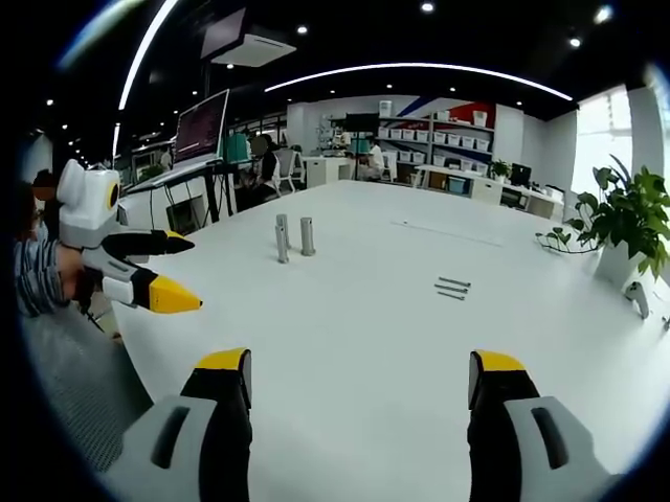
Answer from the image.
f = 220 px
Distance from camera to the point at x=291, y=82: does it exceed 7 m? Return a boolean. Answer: false
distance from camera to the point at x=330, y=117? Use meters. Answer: ~5.186 m
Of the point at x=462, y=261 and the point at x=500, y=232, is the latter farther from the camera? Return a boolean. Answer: true
